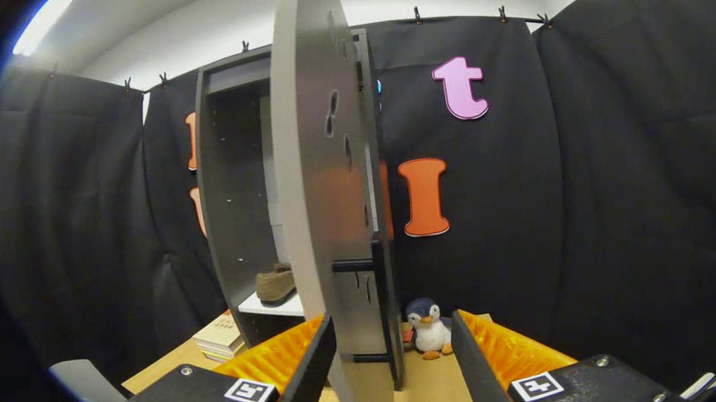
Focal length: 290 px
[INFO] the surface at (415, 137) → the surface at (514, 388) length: 100 cm
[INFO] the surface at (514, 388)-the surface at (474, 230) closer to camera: the surface at (514, 388)
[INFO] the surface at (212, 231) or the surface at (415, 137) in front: the surface at (212, 231)
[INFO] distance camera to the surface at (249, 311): 58 cm
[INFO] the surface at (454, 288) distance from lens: 98 cm
